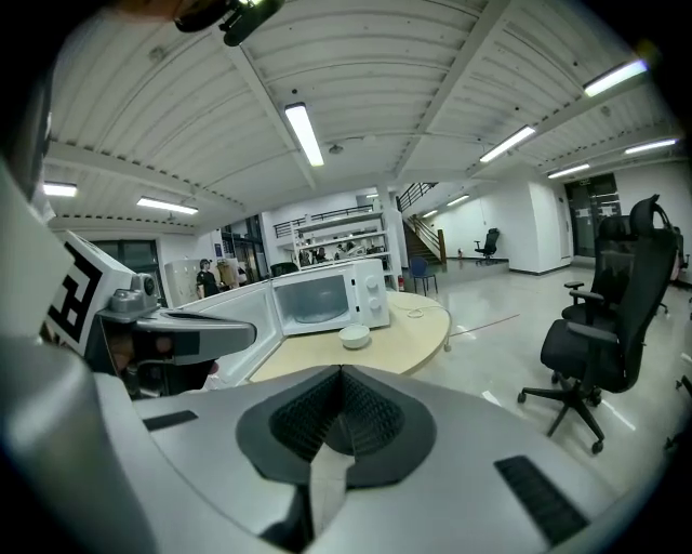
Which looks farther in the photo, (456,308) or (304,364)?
(456,308)

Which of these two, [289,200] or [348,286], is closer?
[348,286]

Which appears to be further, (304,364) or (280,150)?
(280,150)

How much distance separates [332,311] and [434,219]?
6.294 metres

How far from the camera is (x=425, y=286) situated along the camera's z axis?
3606 mm

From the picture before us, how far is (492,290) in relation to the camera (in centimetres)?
260.0

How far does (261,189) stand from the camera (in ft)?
10.416

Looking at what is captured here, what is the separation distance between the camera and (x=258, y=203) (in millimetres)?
3706

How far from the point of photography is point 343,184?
3.549 m

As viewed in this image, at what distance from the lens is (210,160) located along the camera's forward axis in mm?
1713

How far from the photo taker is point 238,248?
5.134 m

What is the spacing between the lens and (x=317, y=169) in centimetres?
288.7

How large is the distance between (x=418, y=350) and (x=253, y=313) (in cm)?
53.1

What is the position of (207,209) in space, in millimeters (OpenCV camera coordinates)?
(-3282, -1869, 3098)

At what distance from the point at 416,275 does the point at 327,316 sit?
10.648ft

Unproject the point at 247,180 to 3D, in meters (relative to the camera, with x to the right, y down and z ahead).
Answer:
(-1.866, -2.086, 2.625)

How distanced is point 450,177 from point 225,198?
551.5 centimetres

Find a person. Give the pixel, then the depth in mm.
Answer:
[204,278], 2826 mm
